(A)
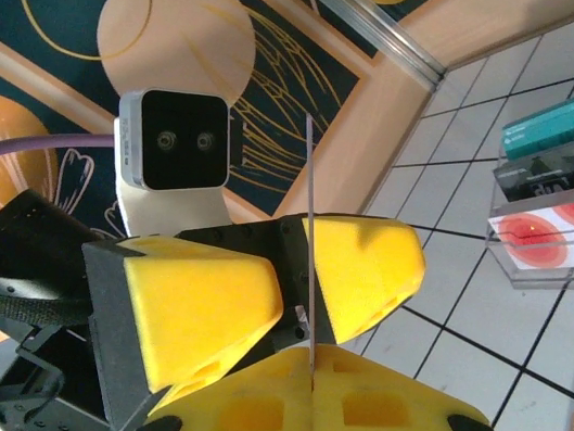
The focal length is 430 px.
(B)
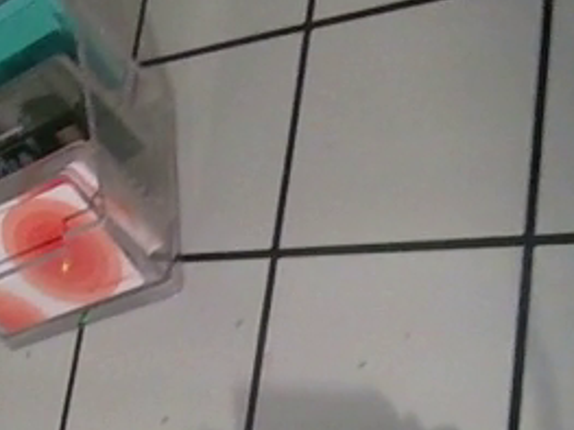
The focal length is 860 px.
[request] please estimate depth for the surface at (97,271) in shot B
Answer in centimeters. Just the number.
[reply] 36.1
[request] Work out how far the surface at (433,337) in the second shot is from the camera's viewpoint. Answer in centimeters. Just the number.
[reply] 29.3
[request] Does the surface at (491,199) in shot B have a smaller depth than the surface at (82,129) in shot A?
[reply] Yes
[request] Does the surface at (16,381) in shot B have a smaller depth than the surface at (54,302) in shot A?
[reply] No
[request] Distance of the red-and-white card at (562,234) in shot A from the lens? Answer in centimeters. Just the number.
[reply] 30.6
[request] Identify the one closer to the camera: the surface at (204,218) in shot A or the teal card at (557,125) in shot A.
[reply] surface at (204,218) in shot A
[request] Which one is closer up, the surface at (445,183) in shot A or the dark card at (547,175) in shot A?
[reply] dark card at (547,175) in shot A
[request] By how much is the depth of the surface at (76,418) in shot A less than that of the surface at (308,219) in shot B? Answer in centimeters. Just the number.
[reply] 10.1
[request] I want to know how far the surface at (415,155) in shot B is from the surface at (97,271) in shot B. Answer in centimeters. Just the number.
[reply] 14.0
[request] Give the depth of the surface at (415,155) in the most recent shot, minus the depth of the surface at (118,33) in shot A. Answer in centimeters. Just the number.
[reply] -35.6
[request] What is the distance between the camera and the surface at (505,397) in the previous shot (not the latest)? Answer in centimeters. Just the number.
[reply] 31.6
